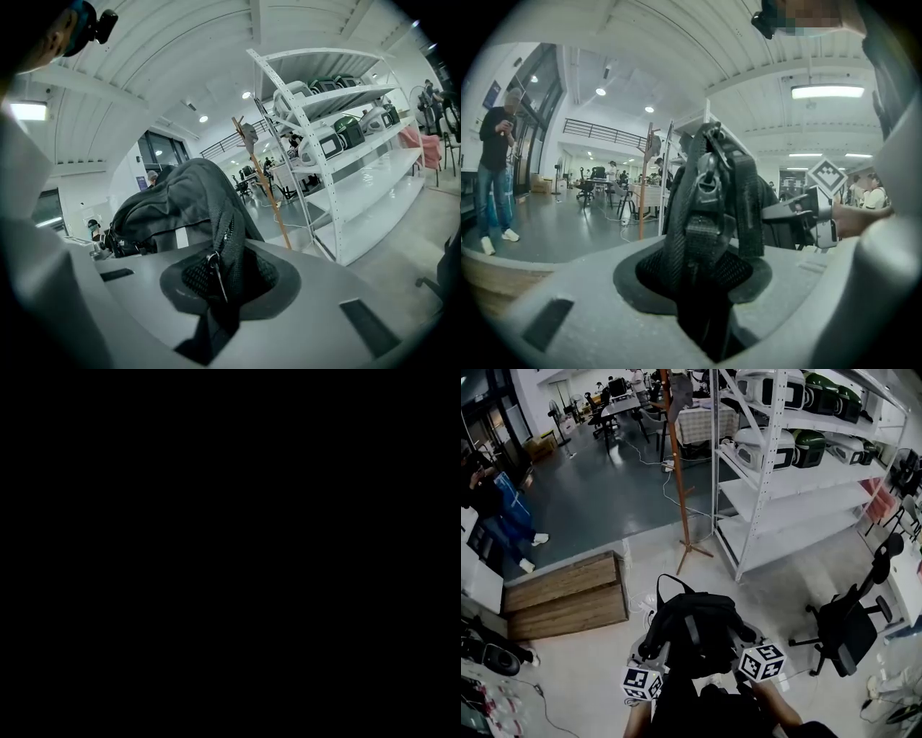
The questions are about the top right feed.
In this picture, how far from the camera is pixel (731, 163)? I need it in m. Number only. 0.073
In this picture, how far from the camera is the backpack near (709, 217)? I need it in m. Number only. 0.070
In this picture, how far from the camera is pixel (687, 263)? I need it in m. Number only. 0.066
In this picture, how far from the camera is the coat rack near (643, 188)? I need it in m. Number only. 0.929
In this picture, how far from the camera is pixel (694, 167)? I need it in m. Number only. 0.078
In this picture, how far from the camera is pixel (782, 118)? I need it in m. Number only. 1.995
